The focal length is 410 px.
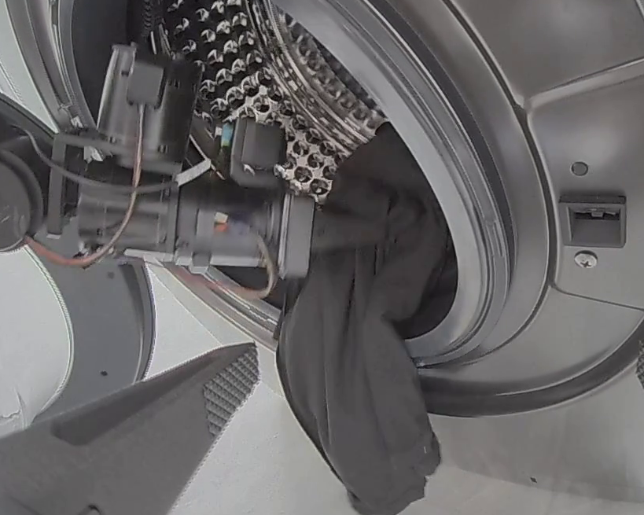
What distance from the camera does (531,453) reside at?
1.111ft

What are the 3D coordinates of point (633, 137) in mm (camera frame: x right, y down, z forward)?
(83, -29, 85)

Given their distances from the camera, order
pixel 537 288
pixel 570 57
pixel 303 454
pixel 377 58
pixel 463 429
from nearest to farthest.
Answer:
1. pixel 570 57
2. pixel 377 58
3. pixel 537 288
4. pixel 463 429
5. pixel 303 454

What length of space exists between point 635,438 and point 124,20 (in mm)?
452

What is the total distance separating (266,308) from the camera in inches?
15.38

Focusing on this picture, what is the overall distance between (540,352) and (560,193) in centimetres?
11.8

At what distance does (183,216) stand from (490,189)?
179 millimetres

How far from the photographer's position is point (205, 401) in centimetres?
9.4

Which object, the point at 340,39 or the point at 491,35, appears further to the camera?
the point at 340,39

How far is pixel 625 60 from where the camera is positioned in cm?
7.1

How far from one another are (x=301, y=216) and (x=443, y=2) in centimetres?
17.4

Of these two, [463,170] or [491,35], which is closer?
[491,35]

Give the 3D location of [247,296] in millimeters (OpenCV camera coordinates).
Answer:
(-68, 36, 391)

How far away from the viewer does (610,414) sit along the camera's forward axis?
21.0 cm

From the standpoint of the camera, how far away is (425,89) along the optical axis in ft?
0.376

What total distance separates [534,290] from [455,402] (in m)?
0.177

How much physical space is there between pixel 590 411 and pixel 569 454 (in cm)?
11.4

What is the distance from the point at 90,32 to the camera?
23.0cm

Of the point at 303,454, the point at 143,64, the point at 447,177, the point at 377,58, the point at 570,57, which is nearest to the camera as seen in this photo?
the point at 570,57

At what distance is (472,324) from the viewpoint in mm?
206

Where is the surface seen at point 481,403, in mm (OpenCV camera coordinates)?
(111, 113, 290)

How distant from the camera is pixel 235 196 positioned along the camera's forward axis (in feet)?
0.837
